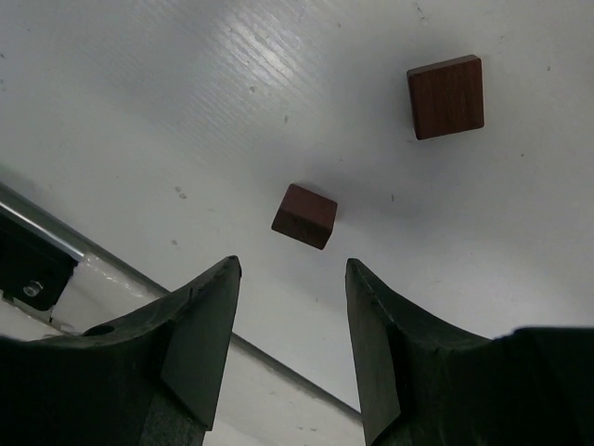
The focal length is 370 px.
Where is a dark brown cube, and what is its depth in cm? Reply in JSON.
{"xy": [446, 88], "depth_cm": 15.4}
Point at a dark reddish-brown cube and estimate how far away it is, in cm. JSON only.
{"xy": [306, 214], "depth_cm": 18.8}
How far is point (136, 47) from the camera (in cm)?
18.1
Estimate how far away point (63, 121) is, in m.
0.210
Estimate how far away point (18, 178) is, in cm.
23.9
